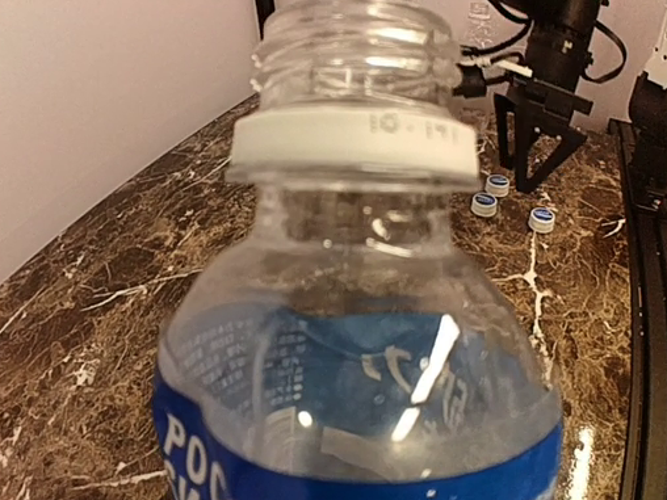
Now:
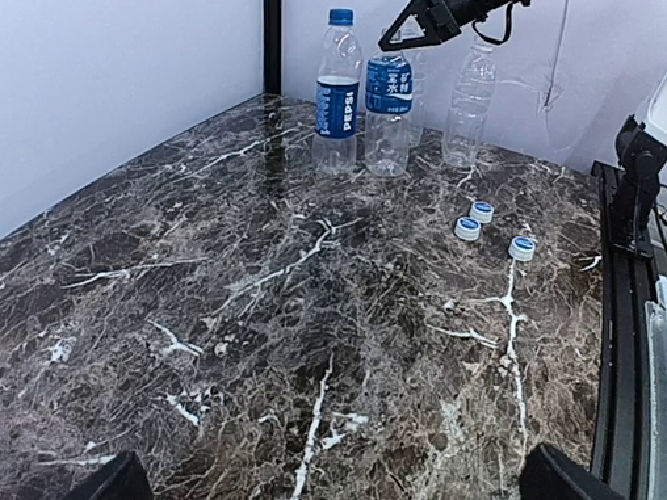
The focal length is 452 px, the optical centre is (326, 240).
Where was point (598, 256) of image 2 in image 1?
[621, 219]
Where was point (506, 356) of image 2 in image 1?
[532, 336]
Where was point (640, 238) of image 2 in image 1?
[663, 196]
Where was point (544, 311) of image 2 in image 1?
[569, 284]
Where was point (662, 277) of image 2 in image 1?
out of view
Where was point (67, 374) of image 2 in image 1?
[93, 397]
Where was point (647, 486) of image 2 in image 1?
out of view
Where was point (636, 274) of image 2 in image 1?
[662, 235]
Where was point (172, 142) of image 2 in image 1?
[179, 148]
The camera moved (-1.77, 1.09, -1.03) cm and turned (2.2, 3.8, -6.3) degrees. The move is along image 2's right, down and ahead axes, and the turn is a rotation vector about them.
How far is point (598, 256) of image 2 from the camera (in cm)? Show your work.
Match in image 1: (621, 219)
Lens distortion: too large to triangulate
Estimated depth ≈ 51.2 cm
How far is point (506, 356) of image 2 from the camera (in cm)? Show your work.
Match in image 1: (532, 336)
Lens distortion: too large to triangulate
Estimated depth ≈ 38.4 cm
